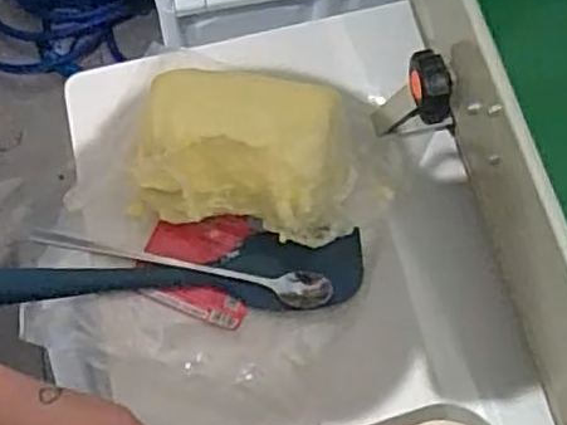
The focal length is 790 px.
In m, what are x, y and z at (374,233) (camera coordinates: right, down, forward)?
(0.058, 0.013, 0.518)

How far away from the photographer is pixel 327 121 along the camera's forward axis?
0.484 metres

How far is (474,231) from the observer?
533 mm

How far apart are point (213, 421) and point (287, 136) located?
0.178 meters

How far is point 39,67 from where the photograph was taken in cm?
146.3

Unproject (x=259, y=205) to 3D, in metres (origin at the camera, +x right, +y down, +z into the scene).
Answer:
(-0.016, -0.005, 0.492)

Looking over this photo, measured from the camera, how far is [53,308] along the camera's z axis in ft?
1.665

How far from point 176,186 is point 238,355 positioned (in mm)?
110

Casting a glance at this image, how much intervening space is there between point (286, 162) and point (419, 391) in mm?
160

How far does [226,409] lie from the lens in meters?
0.483

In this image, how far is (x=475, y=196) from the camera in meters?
0.538

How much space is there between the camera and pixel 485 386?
0.504m

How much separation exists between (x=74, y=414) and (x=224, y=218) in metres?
0.165

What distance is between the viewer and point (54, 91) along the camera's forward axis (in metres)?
1.460

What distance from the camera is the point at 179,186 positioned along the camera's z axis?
48.5cm

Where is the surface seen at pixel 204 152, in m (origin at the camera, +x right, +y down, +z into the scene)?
(-0.049, -0.037, 0.479)
